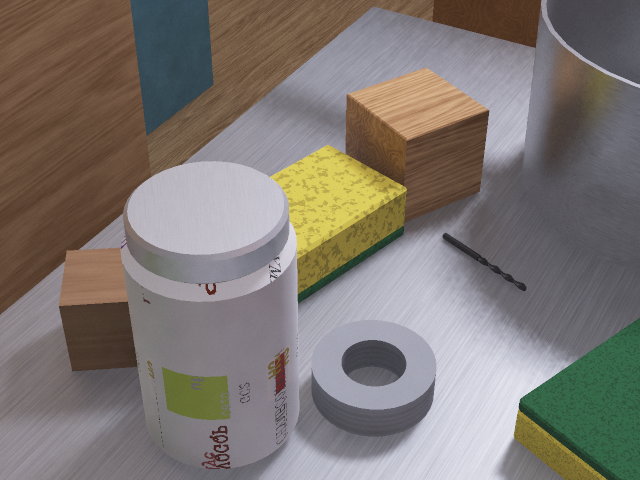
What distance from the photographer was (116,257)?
21.09 inches

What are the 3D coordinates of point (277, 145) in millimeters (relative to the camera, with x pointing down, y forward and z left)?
(-63, 699, 28)

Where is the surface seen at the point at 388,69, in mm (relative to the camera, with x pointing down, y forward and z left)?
(-127, 779, -51)

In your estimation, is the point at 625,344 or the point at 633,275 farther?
the point at 633,275

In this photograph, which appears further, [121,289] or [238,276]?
[121,289]

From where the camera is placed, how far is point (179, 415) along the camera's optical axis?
460 mm

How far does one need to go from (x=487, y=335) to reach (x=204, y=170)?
0.192 meters

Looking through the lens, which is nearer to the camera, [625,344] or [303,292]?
[625,344]

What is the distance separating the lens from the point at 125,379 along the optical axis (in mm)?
530

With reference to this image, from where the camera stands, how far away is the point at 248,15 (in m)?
2.590

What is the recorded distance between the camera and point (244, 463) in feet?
1.571

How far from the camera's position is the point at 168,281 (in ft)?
1.369

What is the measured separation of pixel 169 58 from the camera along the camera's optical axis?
7.016ft

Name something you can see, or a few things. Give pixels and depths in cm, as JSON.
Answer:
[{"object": "cube", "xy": [419, 138], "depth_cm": 59.8}, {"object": "jar", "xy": [214, 311], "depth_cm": 41.8}]

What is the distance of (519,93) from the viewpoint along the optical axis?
0.752 meters

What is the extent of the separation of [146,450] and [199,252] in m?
0.134

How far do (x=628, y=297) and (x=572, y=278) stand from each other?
32 millimetres

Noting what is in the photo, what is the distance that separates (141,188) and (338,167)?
19.8 cm
